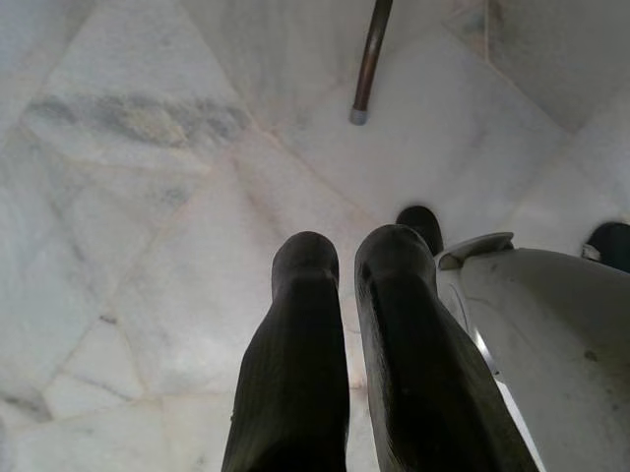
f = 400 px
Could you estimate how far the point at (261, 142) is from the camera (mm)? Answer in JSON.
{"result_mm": 597}
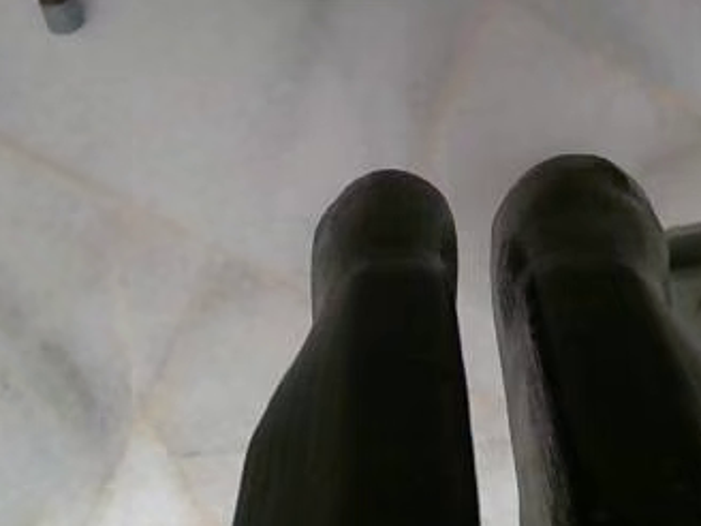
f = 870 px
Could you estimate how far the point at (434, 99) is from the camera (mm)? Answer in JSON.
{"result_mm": 579}
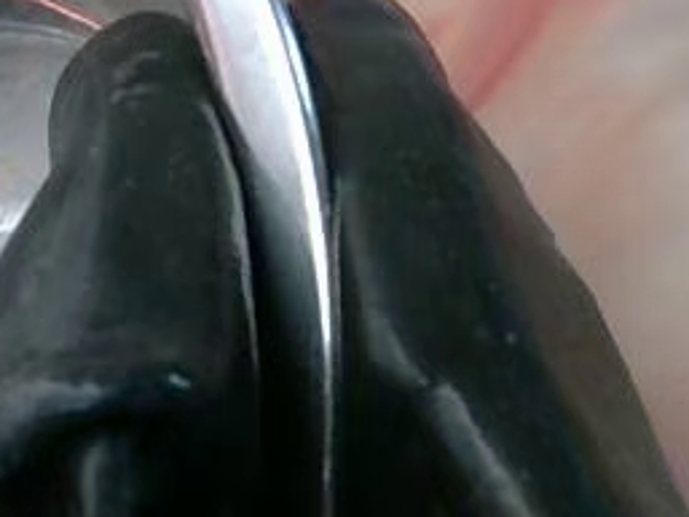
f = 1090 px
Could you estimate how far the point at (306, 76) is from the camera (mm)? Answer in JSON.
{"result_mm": 69}
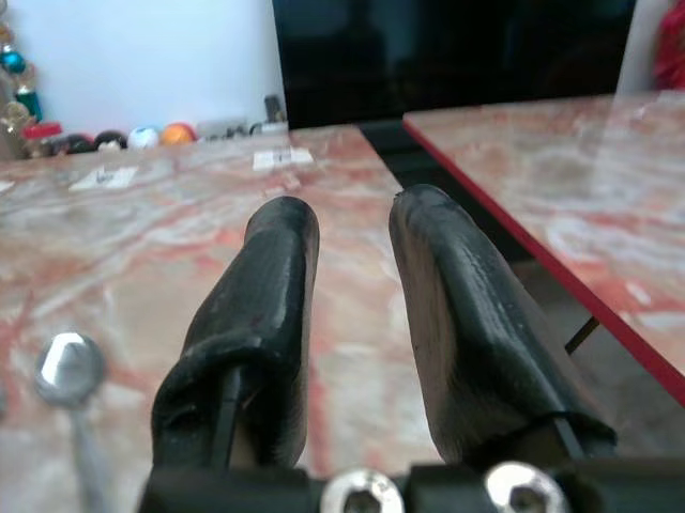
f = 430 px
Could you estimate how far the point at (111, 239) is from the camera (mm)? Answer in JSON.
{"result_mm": 486}
